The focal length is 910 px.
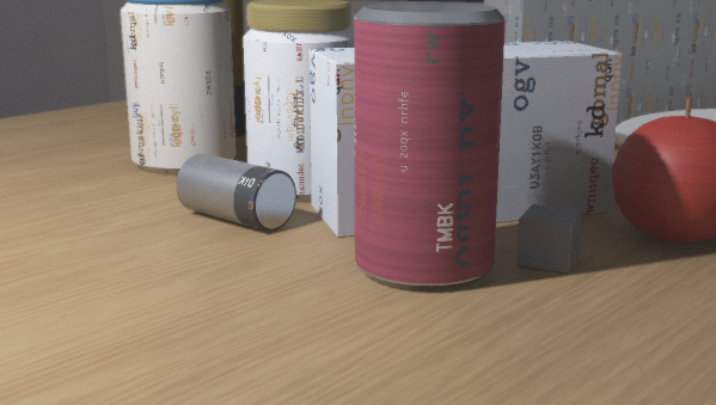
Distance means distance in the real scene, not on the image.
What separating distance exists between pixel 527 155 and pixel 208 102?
21.5 centimetres

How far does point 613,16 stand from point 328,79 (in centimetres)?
30.9

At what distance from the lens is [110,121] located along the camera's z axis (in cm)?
77.0

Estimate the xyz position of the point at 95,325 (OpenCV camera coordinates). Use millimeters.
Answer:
(-106, 50, 371)

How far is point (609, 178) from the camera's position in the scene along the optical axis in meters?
0.51

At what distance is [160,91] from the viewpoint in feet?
1.90

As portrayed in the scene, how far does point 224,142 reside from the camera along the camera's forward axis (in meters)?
0.60

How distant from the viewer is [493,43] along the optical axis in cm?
38.2

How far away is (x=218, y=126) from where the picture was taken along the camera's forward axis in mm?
598

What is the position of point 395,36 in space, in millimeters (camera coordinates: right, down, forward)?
(15, -68, 373)

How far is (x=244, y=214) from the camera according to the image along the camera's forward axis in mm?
477

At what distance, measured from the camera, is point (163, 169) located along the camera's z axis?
0.59 meters

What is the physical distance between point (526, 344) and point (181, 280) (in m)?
0.16

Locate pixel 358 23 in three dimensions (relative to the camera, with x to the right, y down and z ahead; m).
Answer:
(0.000, -0.077, 0.390)

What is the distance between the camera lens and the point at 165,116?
58.3cm

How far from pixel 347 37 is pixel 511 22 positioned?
0.20 metres
